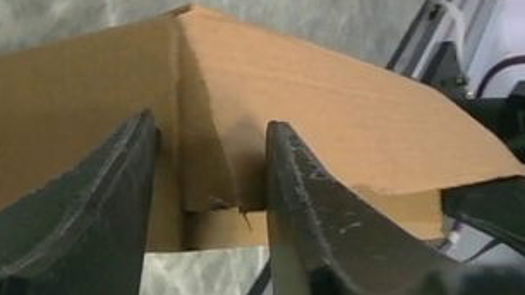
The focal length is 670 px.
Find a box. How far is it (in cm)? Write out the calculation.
Position in the image: (289, 102)
Endpoints: (233, 18), (233, 247)
Apparent size = 247 − 18 = 229 px
True size ≈ 5.5 cm
Depth = focal length × true size ÷ apparent size = 670 × 5.5 ÷ 229 = 16.1 cm
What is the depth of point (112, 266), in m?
0.095
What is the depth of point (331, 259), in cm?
7.3
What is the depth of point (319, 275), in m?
0.068
